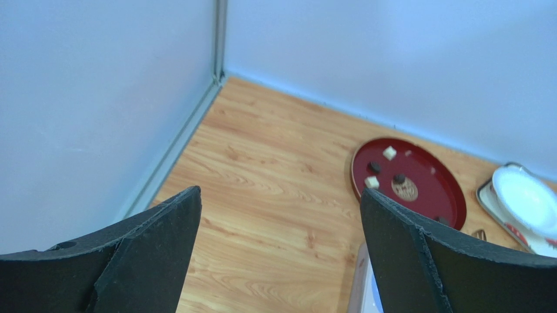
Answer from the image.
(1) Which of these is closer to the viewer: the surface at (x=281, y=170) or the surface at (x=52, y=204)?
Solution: the surface at (x=52, y=204)
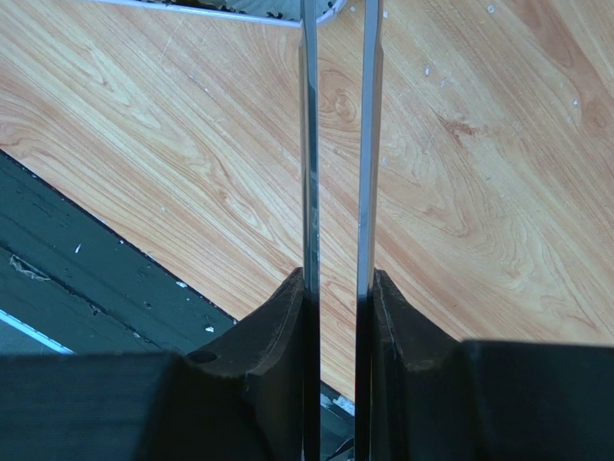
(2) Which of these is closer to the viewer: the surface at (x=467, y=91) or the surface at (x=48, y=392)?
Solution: the surface at (x=48, y=392)
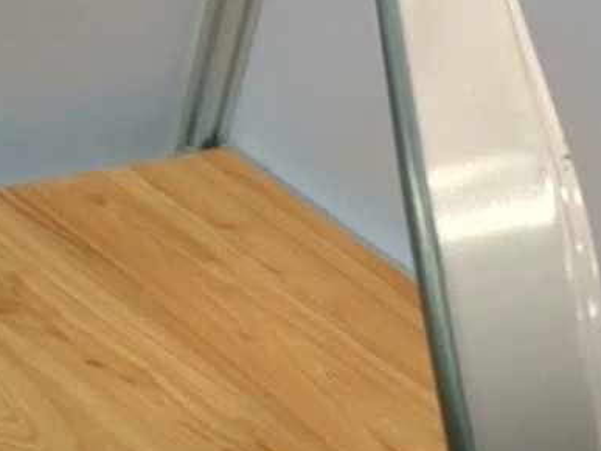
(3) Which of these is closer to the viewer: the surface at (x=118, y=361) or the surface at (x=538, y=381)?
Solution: the surface at (x=538, y=381)
